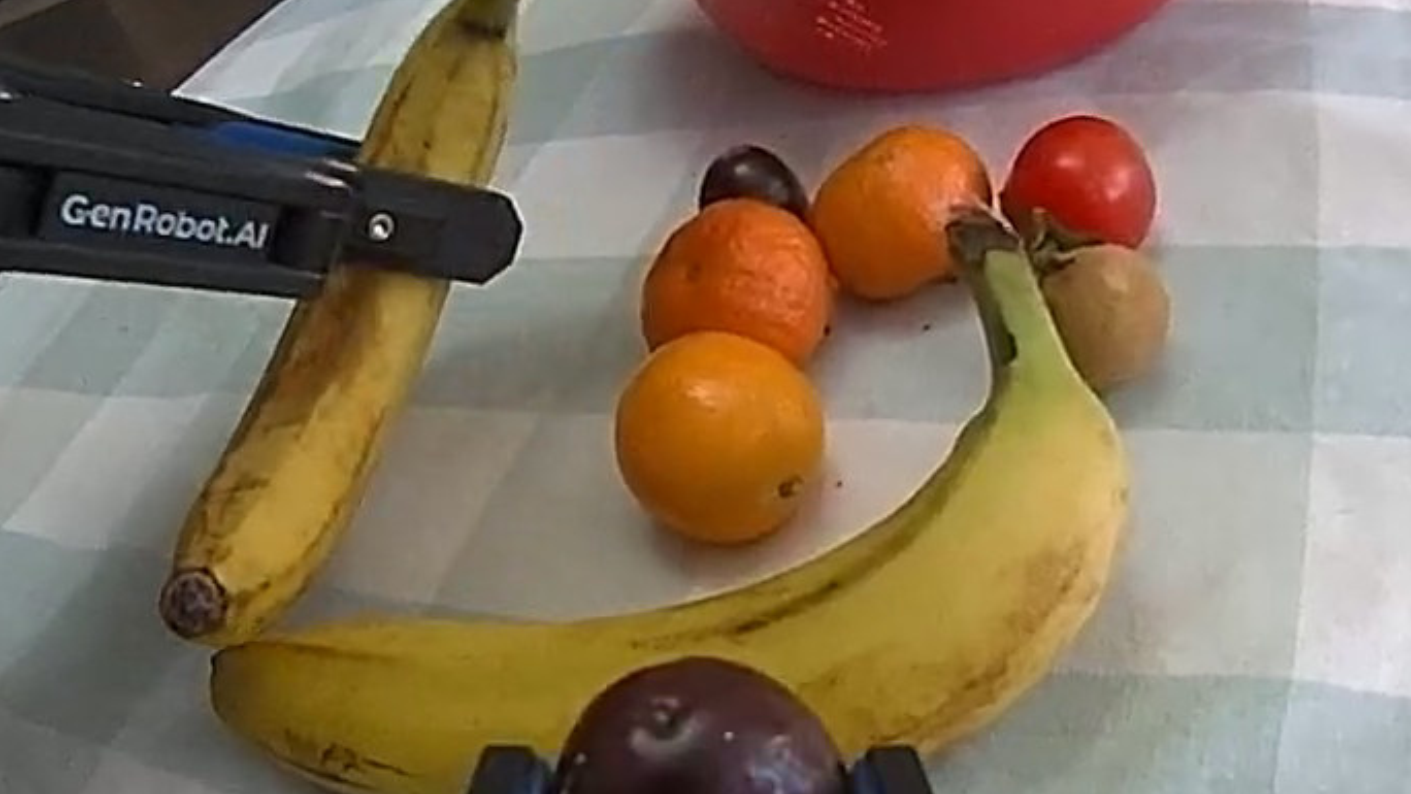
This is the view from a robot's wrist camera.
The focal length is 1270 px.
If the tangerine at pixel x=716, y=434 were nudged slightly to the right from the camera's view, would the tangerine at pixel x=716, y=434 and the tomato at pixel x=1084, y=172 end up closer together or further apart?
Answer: Closer together.
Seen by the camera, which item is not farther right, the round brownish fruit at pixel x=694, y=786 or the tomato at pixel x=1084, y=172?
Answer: The round brownish fruit.
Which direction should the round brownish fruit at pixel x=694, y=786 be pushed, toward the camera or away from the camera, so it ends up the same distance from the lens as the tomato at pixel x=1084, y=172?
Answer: Away from the camera.
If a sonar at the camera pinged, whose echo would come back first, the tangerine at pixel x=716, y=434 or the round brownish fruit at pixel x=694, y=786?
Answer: The round brownish fruit.
